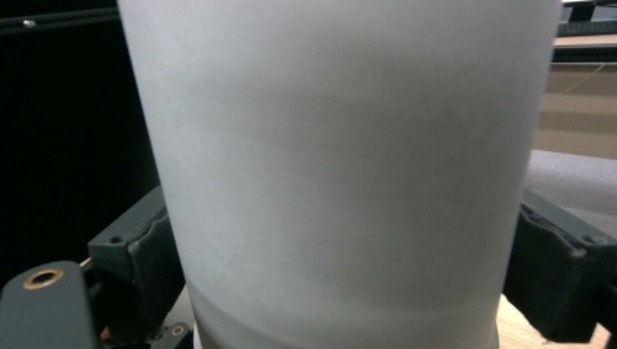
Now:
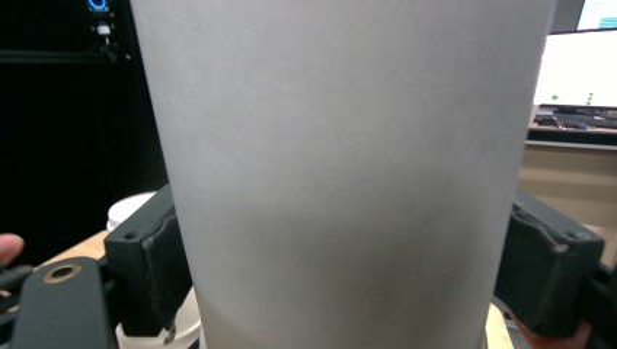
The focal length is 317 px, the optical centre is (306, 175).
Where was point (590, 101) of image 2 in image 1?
out of view
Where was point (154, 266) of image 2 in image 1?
on the gripper
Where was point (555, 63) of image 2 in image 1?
out of view
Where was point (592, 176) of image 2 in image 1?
out of view
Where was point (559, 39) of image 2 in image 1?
out of view
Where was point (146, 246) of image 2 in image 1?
on the gripper
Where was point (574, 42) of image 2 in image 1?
out of view
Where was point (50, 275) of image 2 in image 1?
on the gripper
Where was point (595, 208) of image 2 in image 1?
out of view
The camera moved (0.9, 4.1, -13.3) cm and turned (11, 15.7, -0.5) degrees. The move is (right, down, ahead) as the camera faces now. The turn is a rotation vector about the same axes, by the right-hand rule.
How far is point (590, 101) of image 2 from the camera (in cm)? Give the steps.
Same point in image 1: out of view, so can't triangulate
Estimated depth ≈ 152.9 cm
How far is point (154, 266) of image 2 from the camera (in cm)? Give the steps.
Same point in image 1: it moves with the camera, so can't triangulate
Estimated depth ≈ 6.6 cm
